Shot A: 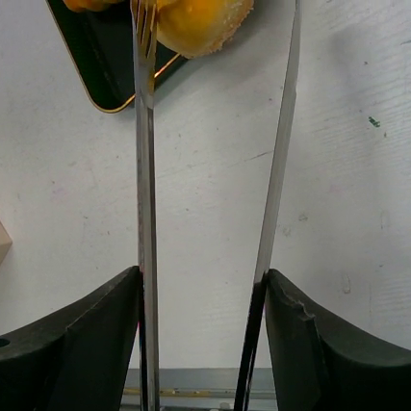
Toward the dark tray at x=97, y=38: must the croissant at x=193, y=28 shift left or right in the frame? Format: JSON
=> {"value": "left"}
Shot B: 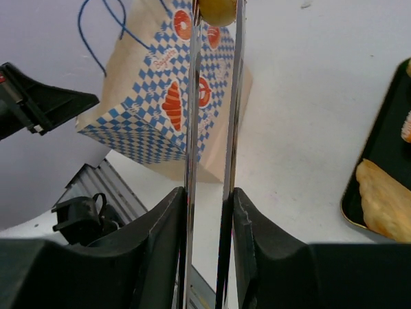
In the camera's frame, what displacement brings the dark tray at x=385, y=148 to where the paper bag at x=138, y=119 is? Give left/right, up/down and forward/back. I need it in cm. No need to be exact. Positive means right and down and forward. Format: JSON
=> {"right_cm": -38, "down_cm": -4, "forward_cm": -6}
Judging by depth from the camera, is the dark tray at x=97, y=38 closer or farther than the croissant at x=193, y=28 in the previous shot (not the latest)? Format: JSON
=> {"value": "farther"}
